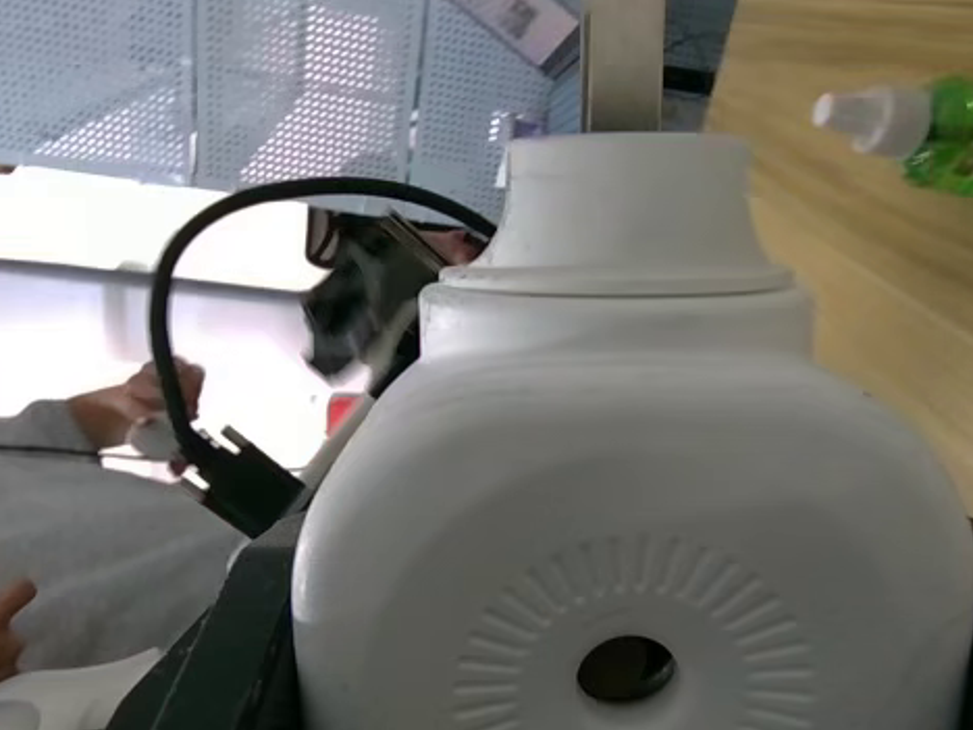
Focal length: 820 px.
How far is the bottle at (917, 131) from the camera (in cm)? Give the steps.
Actual size ≈ 3.7 cm
Edges: (908, 180), (927, 86)
Size in the image = √((927 − 908)² + (180 − 86)²) = 96 px
Depth = focal length × actual size ÷ size in the image = 820 × 3.7 ÷ 96 = 31.6 cm
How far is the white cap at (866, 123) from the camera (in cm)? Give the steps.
Actual size ≈ 4.7 cm
Edges: (813, 123), (930, 123)
Size in the image = 930 − 813 = 117 px
Depth = focal length × actual size ÷ size in the image = 820 × 4.7 ÷ 117 = 32.9 cm
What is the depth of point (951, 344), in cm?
35.9
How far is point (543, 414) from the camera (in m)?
0.062
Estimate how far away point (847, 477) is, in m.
0.063
